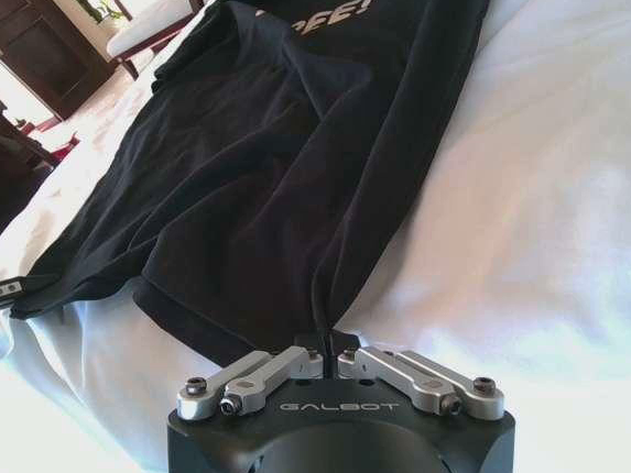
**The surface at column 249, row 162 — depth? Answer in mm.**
357 millimetres

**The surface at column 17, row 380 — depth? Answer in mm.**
376 millimetres

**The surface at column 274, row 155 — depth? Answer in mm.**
356 millimetres

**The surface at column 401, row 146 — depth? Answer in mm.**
272 millimetres

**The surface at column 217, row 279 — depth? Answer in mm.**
287 millimetres

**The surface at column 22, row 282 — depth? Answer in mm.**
399 millimetres

